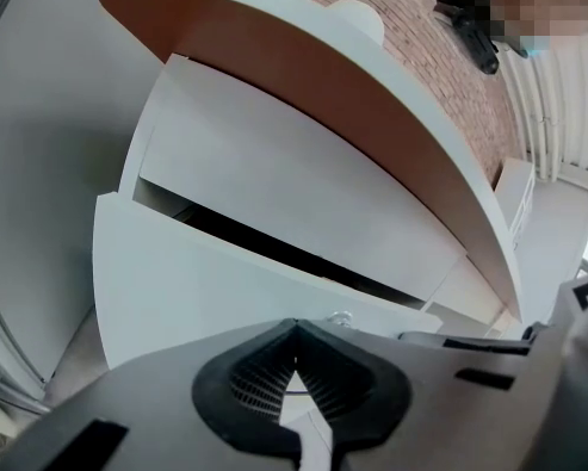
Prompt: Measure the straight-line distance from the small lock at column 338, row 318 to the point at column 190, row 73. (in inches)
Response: 7.2 inches.

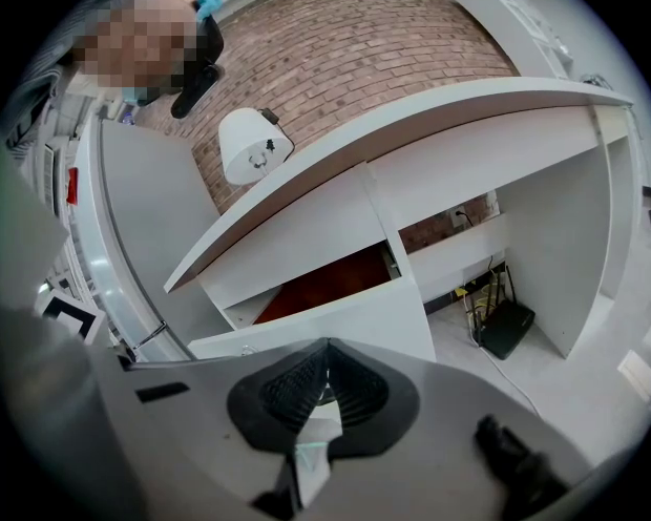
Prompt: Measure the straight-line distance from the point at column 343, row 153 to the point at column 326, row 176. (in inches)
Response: 1.5 inches.

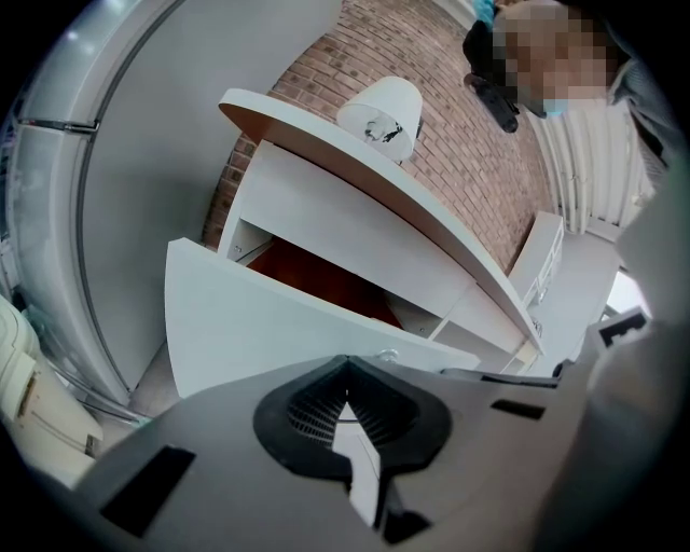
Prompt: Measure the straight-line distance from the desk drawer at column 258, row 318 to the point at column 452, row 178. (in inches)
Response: 42.7 inches.

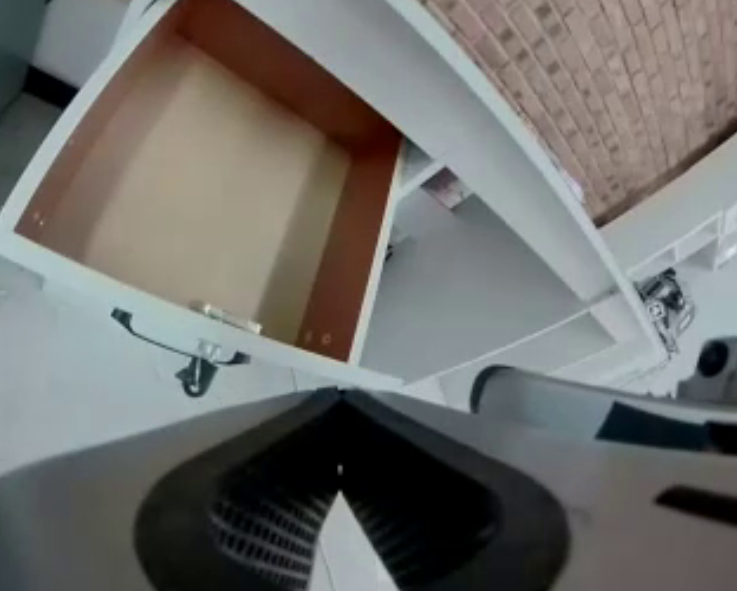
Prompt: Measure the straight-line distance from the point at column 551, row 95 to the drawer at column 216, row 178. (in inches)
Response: 42.7 inches.

